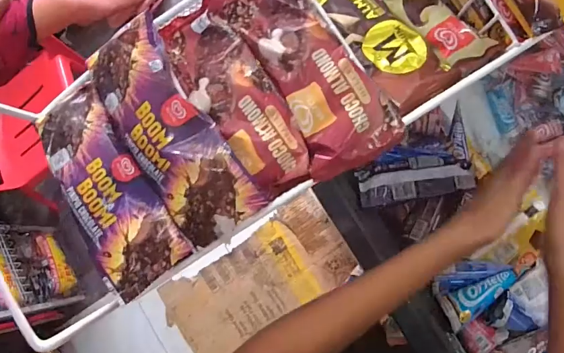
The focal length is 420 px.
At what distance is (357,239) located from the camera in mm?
489

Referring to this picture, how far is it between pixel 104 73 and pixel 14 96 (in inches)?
38.36

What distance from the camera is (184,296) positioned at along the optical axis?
1.378 metres

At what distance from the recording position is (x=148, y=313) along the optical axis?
1.392 m

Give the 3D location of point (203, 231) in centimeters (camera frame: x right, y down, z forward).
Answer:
(-5.5, 3.8, 28.5)

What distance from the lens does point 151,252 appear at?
0.277 m

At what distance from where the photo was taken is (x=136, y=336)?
144.7cm

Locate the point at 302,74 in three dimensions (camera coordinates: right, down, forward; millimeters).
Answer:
(14, -72, 285)

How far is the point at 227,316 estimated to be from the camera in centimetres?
132.6

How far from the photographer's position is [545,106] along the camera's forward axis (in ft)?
2.456

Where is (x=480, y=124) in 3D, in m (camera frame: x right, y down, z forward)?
(0.450, -0.121, 0.859)

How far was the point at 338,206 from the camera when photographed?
1.661ft

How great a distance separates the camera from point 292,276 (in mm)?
1302
